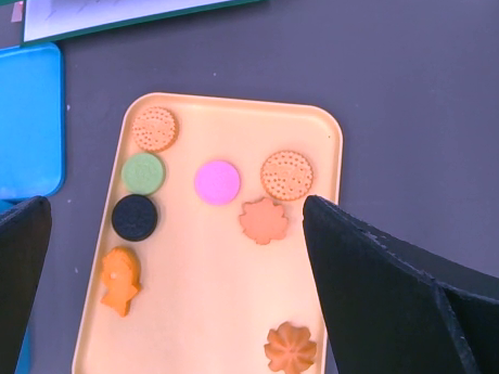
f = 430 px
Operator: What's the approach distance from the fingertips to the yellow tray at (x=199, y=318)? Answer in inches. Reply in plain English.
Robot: 2.0 inches forward.
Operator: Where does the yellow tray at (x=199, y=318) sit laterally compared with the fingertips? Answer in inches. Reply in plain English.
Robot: Approximately 0.6 inches to the right.
